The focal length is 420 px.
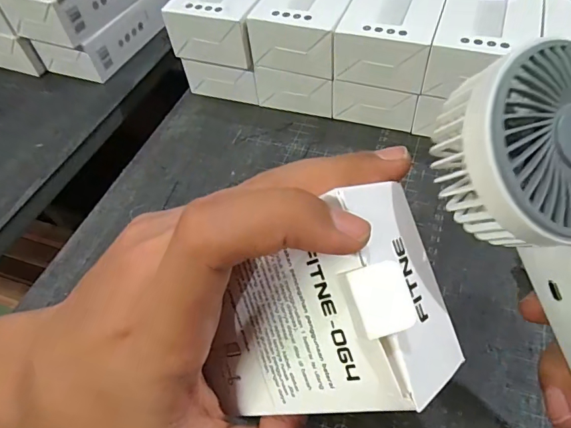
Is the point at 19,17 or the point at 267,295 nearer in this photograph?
the point at 267,295

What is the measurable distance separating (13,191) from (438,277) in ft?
1.088

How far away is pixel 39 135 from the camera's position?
0.391 meters

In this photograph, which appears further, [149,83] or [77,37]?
[149,83]

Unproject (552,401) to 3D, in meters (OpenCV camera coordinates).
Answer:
(0.101, 0.071, 0.149)

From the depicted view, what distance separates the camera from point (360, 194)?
13.0 cm

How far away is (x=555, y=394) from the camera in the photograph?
0.490ft

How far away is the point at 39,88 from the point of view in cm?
44.1

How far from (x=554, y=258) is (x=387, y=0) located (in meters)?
0.262

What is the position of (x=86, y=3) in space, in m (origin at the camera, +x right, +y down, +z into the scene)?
(-0.176, -0.186, 0.395)

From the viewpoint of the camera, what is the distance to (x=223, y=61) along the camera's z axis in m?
0.360

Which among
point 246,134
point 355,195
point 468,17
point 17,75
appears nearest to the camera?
point 355,195

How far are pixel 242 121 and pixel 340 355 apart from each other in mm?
288

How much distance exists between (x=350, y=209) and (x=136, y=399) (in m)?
0.096

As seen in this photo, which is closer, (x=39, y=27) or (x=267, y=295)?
(x=267, y=295)

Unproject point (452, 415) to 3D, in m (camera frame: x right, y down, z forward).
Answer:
(0.090, 0.109, 0.214)

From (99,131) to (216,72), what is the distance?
11.9 centimetres

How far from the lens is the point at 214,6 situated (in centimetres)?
34.0

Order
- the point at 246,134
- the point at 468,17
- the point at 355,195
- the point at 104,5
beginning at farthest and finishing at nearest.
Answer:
the point at 104,5
the point at 246,134
the point at 468,17
the point at 355,195

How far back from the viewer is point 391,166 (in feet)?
0.484

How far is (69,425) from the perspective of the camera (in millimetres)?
156

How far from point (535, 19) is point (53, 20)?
38.8 cm

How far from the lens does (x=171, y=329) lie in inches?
4.79
